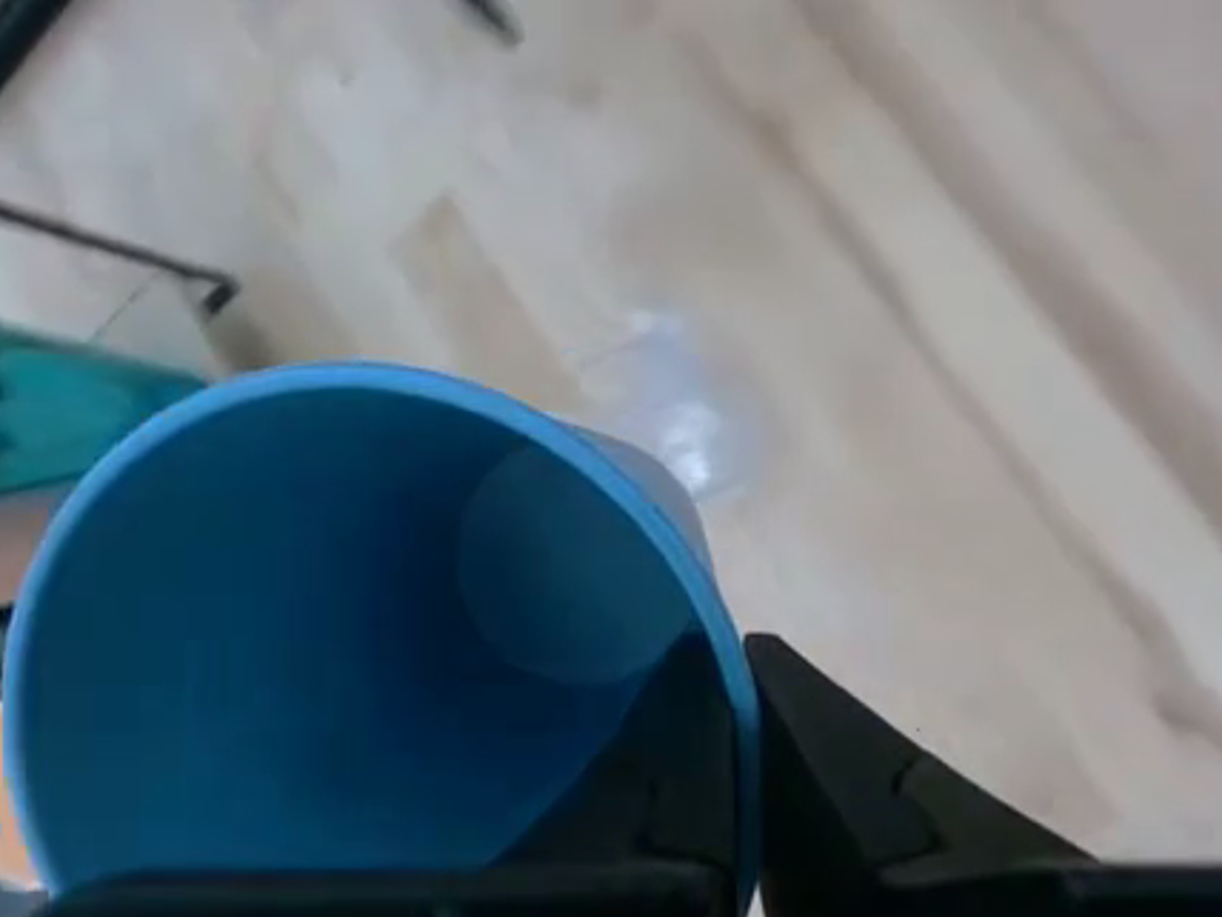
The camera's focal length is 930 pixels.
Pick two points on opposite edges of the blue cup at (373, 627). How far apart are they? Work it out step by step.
Real span ~ 7.3 cm
Edges: (15, 625), (735, 631)
Span in pixels = sqrt((735 - 15)**2 + (631 - 625)**2) = 720 px
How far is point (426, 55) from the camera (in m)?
0.492
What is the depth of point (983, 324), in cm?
39.6
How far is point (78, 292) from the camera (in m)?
0.581
